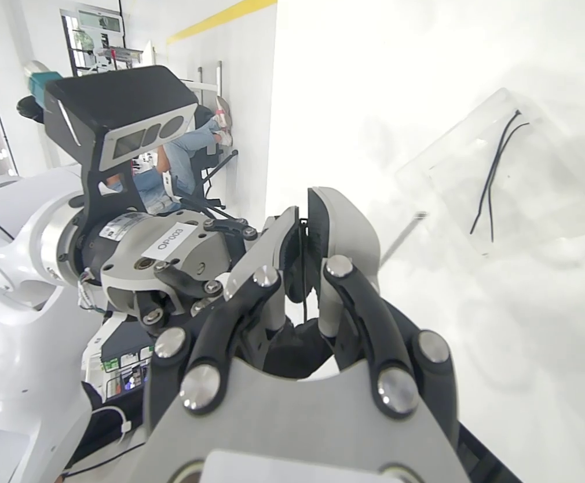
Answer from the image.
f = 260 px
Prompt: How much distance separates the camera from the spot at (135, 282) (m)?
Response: 0.153 m

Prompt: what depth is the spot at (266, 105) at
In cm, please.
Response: 170.0 cm

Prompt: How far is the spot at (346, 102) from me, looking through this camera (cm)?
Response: 28.3 cm

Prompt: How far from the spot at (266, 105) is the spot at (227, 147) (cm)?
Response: 78.2 cm

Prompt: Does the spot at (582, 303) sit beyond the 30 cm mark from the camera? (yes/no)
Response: No

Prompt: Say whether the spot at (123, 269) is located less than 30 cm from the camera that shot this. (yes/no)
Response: Yes

